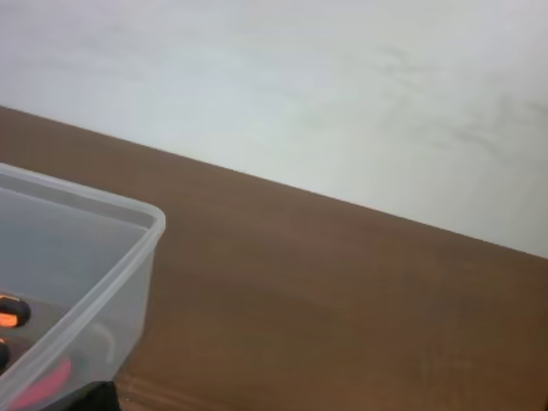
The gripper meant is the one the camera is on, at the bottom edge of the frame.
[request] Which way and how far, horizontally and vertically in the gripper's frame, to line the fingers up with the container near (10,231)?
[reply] Left by 218 mm; down by 45 mm.
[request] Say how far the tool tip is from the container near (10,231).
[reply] 300 mm.
